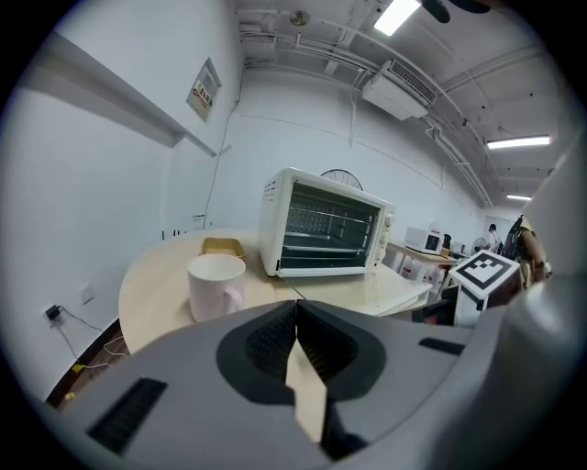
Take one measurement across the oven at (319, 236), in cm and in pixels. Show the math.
Real size ≈ 25.1 cm
Endpoints: (310, 277), (333, 181)
Size in pixels = √((333 - 310)² + (277 - 181)²) = 99 px
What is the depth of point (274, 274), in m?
0.322
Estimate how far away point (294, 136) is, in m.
1.629
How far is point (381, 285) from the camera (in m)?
0.388
